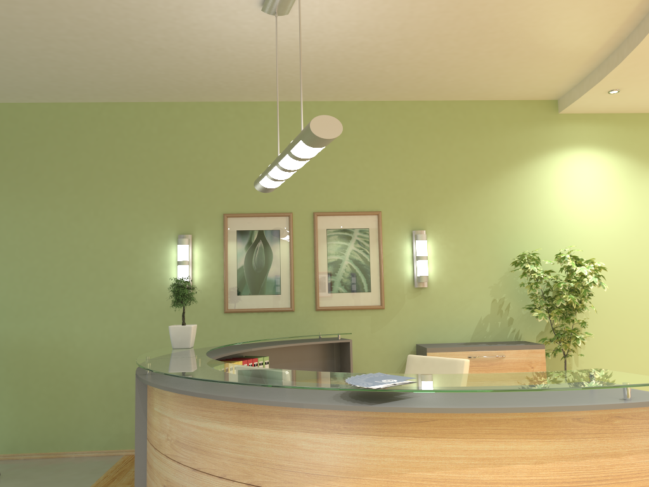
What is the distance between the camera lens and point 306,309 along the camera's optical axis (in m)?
5.64

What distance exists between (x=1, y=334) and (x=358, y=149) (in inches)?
156

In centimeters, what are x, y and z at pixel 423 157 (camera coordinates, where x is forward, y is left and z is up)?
(586, -103, 90)

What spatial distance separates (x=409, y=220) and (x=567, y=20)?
2.32 m

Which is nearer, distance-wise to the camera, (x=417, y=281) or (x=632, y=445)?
(x=632, y=445)

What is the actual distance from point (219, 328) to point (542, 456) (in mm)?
4067

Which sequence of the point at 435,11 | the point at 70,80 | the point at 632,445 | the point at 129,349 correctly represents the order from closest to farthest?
the point at 632,445 < the point at 435,11 < the point at 70,80 < the point at 129,349

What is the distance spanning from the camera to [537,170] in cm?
591

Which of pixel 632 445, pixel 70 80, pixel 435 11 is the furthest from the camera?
pixel 70 80

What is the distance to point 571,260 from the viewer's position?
528 centimetres

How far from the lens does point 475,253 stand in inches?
228

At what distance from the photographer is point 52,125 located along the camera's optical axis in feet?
18.7

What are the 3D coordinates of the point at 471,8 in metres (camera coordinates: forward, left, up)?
(4.04, -1.05, 1.69)

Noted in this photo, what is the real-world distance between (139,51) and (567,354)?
473 centimetres

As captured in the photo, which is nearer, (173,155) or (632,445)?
(632,445)

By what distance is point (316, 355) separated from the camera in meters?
5.21

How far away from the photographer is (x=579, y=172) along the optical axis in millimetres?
5933

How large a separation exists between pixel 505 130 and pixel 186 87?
3.30 metres

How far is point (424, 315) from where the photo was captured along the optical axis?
5700mm

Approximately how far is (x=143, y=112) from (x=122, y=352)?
242 cm

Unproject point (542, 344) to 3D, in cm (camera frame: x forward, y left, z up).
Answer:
(562, -218, -100)

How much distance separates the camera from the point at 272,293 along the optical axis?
222 inches

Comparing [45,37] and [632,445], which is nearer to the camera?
[632,445]
